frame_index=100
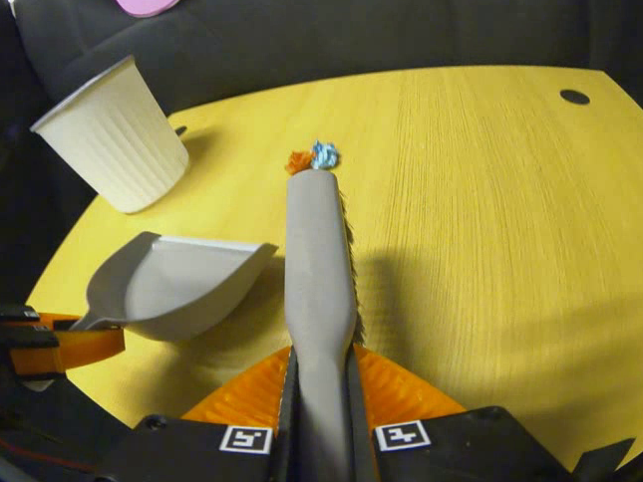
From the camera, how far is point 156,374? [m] 0.285 metres.
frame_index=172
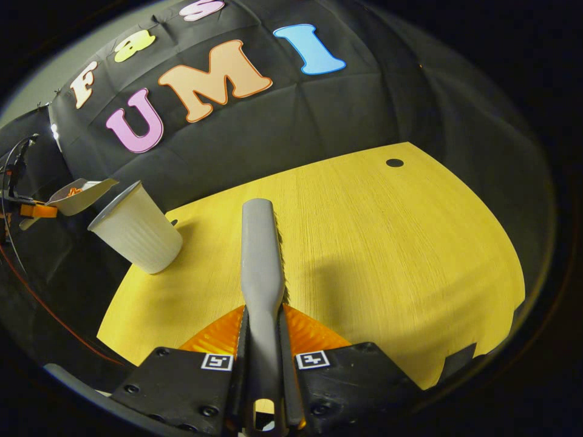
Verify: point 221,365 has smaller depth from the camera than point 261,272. Yes.
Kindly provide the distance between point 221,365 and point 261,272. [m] 0.079 metres.
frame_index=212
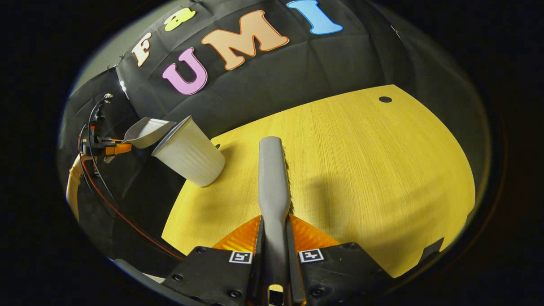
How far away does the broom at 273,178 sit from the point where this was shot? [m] 0.138 metres.
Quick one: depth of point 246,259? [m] 0.061 metres.
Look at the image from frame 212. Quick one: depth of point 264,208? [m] 0.117 metres.
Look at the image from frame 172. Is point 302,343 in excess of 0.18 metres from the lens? No.
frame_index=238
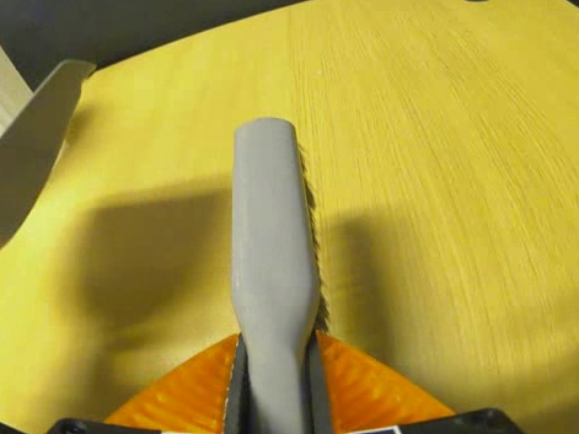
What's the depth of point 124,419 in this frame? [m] 0.087 metres.
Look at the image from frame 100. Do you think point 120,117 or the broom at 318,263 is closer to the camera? The broom at 318,263.
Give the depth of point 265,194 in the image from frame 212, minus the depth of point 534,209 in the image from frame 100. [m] -0.160 metres.
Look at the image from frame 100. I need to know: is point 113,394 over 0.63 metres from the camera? No.
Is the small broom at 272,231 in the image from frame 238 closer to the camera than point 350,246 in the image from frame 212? No.
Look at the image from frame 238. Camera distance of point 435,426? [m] 0.077 metres.
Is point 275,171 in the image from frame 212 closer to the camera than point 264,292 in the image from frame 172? No.
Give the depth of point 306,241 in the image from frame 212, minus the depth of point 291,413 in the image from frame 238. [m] -0.020 metres.
